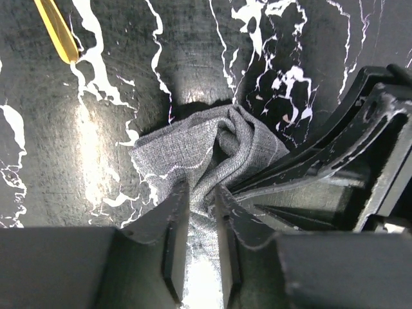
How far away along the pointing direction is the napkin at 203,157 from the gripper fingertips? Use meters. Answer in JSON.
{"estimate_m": 0.010}
